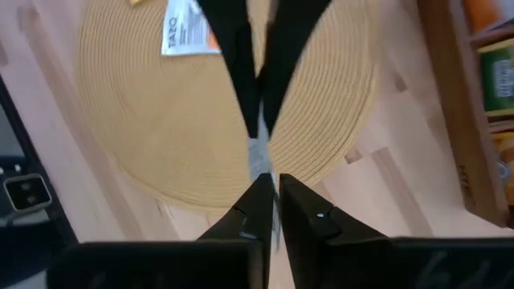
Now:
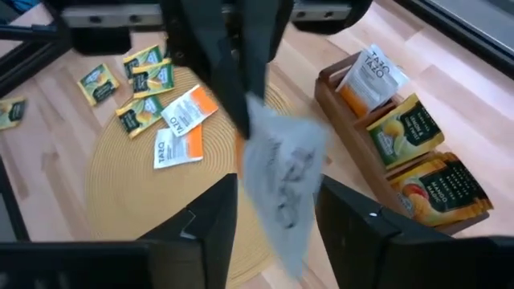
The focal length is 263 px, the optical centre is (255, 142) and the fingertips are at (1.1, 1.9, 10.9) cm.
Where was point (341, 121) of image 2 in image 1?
[450, 32]
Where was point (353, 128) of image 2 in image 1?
[468, 46]
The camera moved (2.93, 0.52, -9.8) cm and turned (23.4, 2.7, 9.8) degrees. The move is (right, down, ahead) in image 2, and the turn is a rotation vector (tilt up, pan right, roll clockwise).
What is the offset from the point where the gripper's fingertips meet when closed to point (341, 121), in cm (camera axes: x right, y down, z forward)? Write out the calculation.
Match in image 1: (450, 32)
Lens distortion: small
With the camera's turn undone = (450, 32) rotated by (-23.4, -2.7, -9.8) degrees = (404, 120)
Shift in x = 404 - 341 = 63 px
Pixels from centre = 404 - 255 = 149 px
Depth = (focal length · move right - pixels from centre · move ahead) / shift = (263 · 2.93 - 149 · (-9.8)) / 63 = (770.59 - (-1460.2)) / 63 = 2230.79 / 63 = 35.4 cm
Right of the camera = (x - centre x) · depth / focal length = (341 - 255) · 35.4 / 263 = 11.6 cm
Down from the camera = (y - centre y) · depth / focal length = (121 - 142) · 35.4 / 263 = -2.8 cm
Offset = (right, down, depth) - fingertips = (11.6, -2.8, 35.4) - (1.1, 1.9, 10.9) = (10.5, -4.7, 24.5) cm
Between the fingers? no
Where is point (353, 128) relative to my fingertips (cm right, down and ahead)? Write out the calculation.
Match in image 1: (468, 46)
Lens distortion: small
With the camera's turn undone = (468, 46) rotated by (-23.4, -2.7, -9.8) degrees = (424, 129)
Shift in x = 424 - 353 = 71 px
Pixels from centre = 424 - 255 = 169 px
Depth = (focal length · move right - pixels from centre · move ahead) / shift = (263 · 2.93 - 169 · (-9.8)) / 71 = (770.59 - (-1656.2)) / 71 = 2426.79 / 71 = 34.2 cm
Right of the camera ≈ 12.9 cm
Down from the camera ≈ -1.8 cm
Offset = (right, down, depth) - fingertips = (12.9, -1.8, 34.2) - (1.1, 1.9, 10.9) = (11.8, -3.7, 23.3) cm
Between the fingers? no
